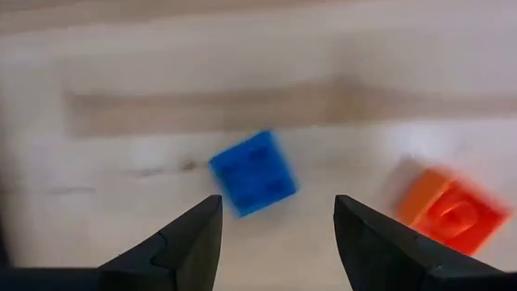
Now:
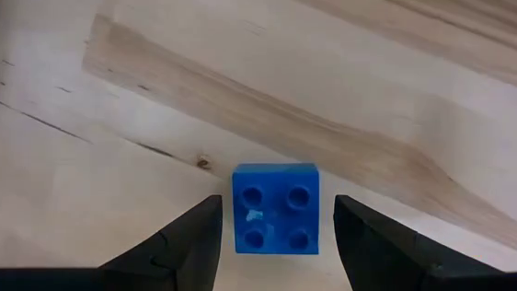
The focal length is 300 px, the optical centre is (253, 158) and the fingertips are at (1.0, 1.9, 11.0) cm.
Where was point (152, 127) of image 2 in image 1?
[142, 157]
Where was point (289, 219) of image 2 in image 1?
[261, 173]
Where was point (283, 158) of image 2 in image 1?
[244, 135]
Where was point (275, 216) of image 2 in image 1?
[253, 179]
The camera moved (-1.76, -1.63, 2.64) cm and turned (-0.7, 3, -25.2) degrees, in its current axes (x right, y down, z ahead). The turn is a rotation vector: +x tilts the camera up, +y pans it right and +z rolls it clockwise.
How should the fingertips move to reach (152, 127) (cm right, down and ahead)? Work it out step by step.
In image 1: (142, 157)
Lens distortion: small
With the camera's turn undone = (142, 157) rotated by (0.7, -3, 25.2) degrees = (136, 102)
Disparity in y = 102 - 127 = -25 px
Pixels from centre = 102 - 158 = -56 px
Depth = (focal length · move down - pixels from centre · move ahead) / disparity = (300 · (-1.63) - (-56) · 2.64) / (-25) = (-489 - (-147.84)) / (-25) = -341.16 / (-25) = 13.6 cm
Right of the camera = (x - centre x) · depth / focal length = (152 - 253) · 13.6 / 300 = -4.6 cm
Down from the camera = (y - centre y) · depth / focal length = (127 - 158) · 13.6 / 300 = -1.4 cm
Offset = (right, down, depth) - fingertips = (-4.6, -1.4, 13.6) - (1.0, 1.9, 11.0) = (-5.6, -3.3, 2.6) cm
Would the fingertips close on that exact spot? no
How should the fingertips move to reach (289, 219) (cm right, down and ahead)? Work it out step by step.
In image 1: (261, 173)
Lens distortion: small
With the camera's turn undone = (261, 173) rotated by (0.7, -3, 25.2) degrees = (239, 168)
Disparity in y = 168 - 219 = -51 px
Pixels from centre = 168 - 158 = 10 px
Depth = (focal length · move down - pixels from centre · move ahead) / disparity = (300 · (-1.63) - 10 · 2.64) / (-51) = (-489 - 26.4) / (-51) = -515.4 / (-51) = 10.1 cm
Right of the camera = (x - centre x) · depth / focal length = (289 - 253) · 10.1 / 300 = 1.2 cm
Down from the camera = (y - centre y) · depth / focal length = (219 - 158) · 10.1 / 300 = 2.1 cm
Offset = (right, down, depth) - fingertips = (1.2, 2.1, 10.1) - (1.0, 1.9, 11.0) = (0.2, 0.2, -0.9) cm
Would the fingertips close on that exact spot? yes
